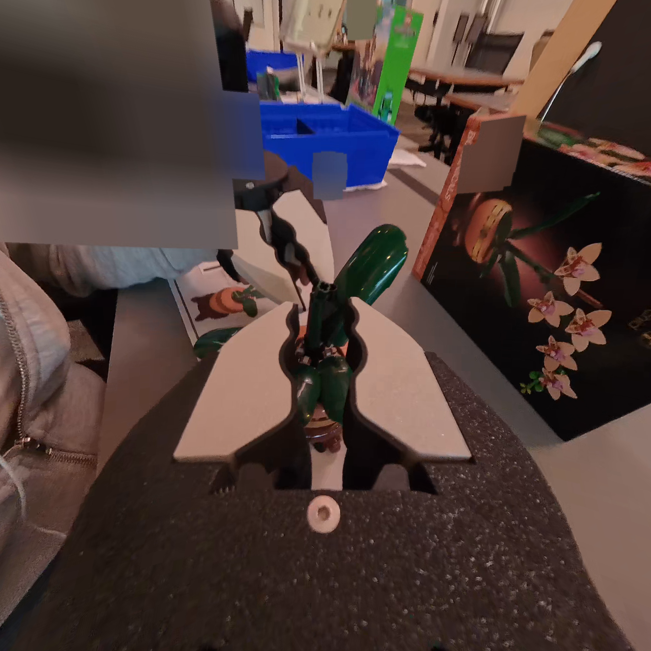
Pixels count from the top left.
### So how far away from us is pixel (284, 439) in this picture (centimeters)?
7.0 centimeters.

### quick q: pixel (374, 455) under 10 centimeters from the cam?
Yes.

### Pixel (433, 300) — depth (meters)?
0.368 meters.

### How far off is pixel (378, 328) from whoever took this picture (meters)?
0.105 meters.

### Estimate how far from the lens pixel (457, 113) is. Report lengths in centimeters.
213.5 centimeters.

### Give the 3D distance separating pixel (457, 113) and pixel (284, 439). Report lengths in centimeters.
286.1 centimeters.

